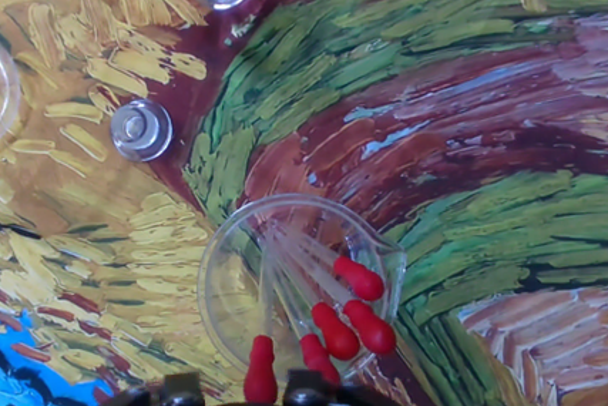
Question: width of the vial at [141, 121], in metres?
Answer: 0.036 m.

Question: What is the distance between the camera and the vial at [141, 121], in metres?
Answer: 0.386 m.

